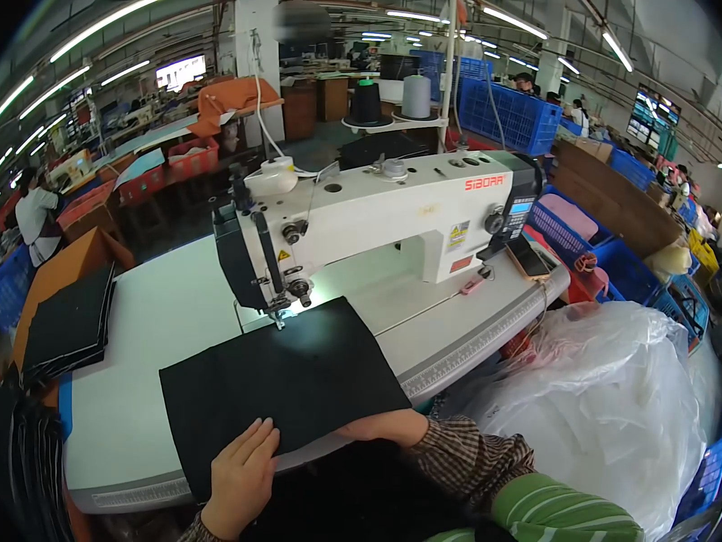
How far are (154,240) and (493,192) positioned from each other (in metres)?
2.00

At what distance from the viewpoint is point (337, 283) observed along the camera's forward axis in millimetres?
525

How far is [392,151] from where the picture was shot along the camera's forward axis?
148.3 centimetres

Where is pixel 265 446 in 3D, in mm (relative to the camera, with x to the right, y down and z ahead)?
(-110, 194, 253)

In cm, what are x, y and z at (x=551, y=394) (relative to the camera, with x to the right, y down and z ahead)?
(43.5, 28.1, 47.9)

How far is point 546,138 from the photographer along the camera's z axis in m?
1.43

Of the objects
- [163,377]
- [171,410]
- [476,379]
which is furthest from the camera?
[476,379]

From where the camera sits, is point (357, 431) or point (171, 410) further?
point (171, 410)

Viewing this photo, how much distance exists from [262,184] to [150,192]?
1.92 metres

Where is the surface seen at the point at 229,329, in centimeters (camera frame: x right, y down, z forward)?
(-22.4, 9.7, 42.6)

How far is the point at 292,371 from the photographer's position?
34.0cm

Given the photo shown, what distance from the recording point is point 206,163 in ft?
5.17

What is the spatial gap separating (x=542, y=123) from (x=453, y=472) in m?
1.91

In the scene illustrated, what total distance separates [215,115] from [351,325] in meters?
2.08

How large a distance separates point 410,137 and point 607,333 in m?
1.23

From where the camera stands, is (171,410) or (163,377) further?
(163,377)

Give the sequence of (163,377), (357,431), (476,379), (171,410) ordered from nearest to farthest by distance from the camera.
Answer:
(357,431), (171,410), (163,377), (476,379)

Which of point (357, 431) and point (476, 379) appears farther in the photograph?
point (476, 379)

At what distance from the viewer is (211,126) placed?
1.64 m

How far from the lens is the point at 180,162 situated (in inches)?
56.09

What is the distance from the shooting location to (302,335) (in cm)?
40.4

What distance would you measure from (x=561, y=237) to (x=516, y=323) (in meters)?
1.40

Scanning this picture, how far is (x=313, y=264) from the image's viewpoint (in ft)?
1.07
